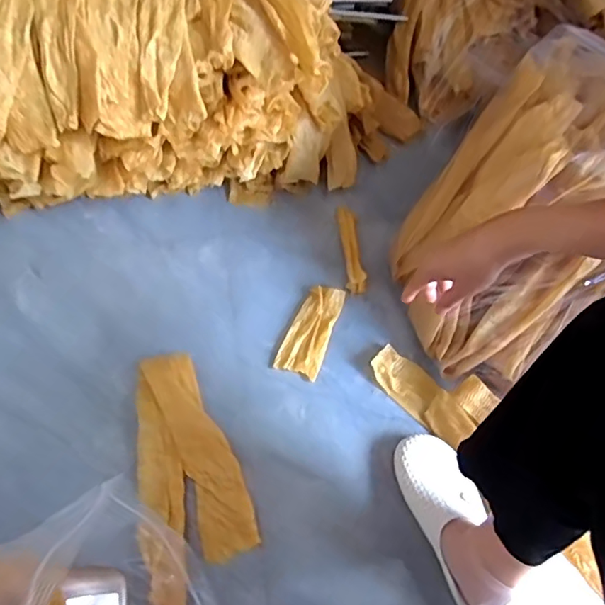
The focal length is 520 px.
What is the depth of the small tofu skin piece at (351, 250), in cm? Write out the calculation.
Endpoints: (345, 207), (359, 294)
Real span ≈ 15.4 cm
Span in pixels = √((359 - 345)² + (294 - 207)²) = 88 px
Distance = focal length × real span / span in pixels = 520 × 15.4 / 88 = 91.0 cm
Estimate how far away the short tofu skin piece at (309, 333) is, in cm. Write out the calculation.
Endpoints: (326, 286), (294, 374)
Real span ≈ 14.8 cm
Span in pixels = √((326 - 294)² + (374 - 286)²) = 94 px
Distance = focal length × real span / span in pixels = 520 × 14.8 / 94 = 81.9 cm
